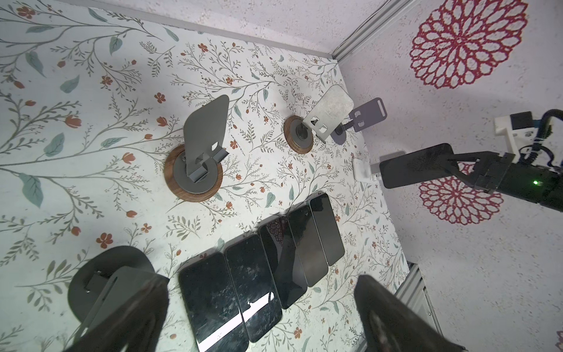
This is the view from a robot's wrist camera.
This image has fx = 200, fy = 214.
### After releasing the black phone at (323, 215), which way in the camera image should the wrist move to get to the dark phone at (206, 285), right or left?
left

### In a list sorted by increasing x-coordinate, would an object exactly at the image centre come before or after the grey metal phone stand at (192, 164)?
after

### Suppose the dark phone at (206, 285) gets packed so it sits right over the black phone at (323, 215). In the photo, does the dark phone at (206, 285) move left or right?
right

### After applying np.flipud to the image, which would appear lower, the black phone at (323, 215) or the dark phone at (206, 285)?
the black phone

### Of the statements the black phone at (323, 215) is nearer or the dark phone at (206, 285) is nearer, regarding closeness to the lens, which one holds?
the dark phone is nearer

